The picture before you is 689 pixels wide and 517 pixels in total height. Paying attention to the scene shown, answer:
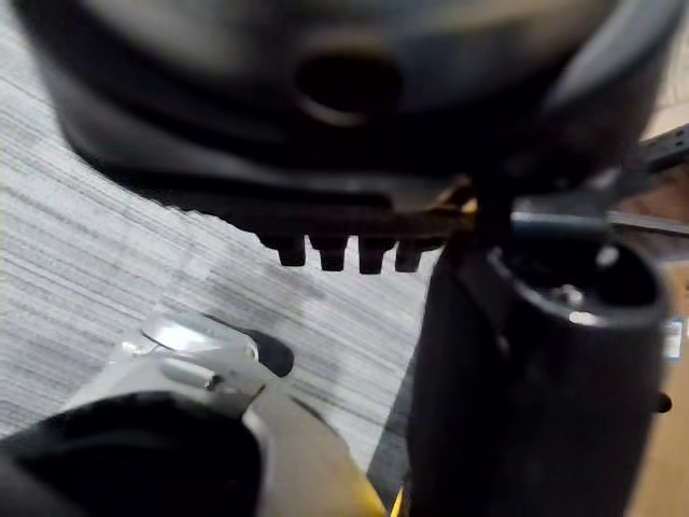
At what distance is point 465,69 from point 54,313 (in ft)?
2.158

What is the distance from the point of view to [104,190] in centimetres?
52.3

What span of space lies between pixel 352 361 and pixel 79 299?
0.466 meters

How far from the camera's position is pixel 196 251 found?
56.2cm

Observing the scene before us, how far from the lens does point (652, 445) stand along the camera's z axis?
40.2 centimetres

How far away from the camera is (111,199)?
528 millimetres

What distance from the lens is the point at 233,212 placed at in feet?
0.231

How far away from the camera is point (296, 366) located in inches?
23.16

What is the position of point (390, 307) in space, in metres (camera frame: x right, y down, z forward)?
(0.070, 0.070, 0.703)

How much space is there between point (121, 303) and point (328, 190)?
59.3 centimetres

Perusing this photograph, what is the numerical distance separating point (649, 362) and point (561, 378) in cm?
1.4

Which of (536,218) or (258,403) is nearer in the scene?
(536,218)

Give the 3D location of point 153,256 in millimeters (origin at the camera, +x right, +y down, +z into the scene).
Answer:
(-345, -32, 539)

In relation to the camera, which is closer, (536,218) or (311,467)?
(536,218)

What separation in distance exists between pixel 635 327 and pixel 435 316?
0.031 meters

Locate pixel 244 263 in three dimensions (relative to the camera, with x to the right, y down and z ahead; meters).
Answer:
(-0.208, -0.023, 0.588)

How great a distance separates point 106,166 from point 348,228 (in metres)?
0.051

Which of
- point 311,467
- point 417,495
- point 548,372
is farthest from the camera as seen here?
point 311,467

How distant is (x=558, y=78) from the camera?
44 mm

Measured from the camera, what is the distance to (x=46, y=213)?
0.497 meters

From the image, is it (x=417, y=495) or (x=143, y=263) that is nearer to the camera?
(x=417, y=495)

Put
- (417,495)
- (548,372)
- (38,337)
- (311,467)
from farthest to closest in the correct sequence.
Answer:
(38,337) > (311,467) > (417,495) > (548,372)

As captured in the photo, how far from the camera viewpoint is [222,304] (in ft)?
1.829
